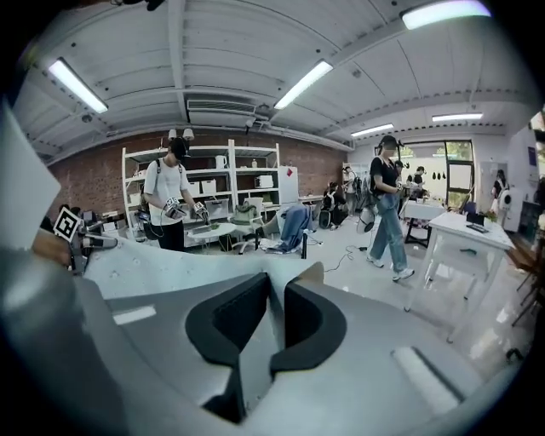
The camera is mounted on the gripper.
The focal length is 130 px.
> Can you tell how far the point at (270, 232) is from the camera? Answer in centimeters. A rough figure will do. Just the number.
141
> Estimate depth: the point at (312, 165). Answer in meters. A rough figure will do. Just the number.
4.02
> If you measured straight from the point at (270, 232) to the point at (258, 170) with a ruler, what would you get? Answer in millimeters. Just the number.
1625
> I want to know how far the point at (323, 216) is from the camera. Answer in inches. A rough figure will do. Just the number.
120
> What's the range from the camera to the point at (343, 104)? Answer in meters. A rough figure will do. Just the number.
2.14
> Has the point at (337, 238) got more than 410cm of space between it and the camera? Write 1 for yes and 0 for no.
0
